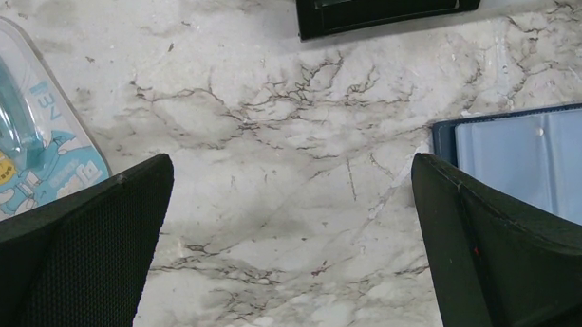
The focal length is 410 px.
the packaged blue correction tape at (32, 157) side-to-side offset from the gripper axis (centimeters) = 17.9 left
tool tip to the packaged blue correction tape along axis (centimeters) = 7.1
